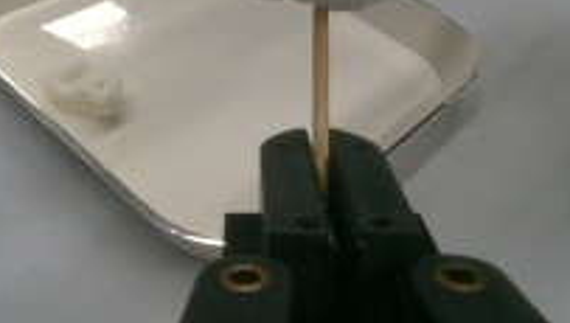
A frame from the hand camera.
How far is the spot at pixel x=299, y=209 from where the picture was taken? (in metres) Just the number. 0.082
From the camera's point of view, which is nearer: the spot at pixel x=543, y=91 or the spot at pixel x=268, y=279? spot at pixel x=268, y=279
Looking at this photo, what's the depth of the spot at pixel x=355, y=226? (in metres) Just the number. 0.078
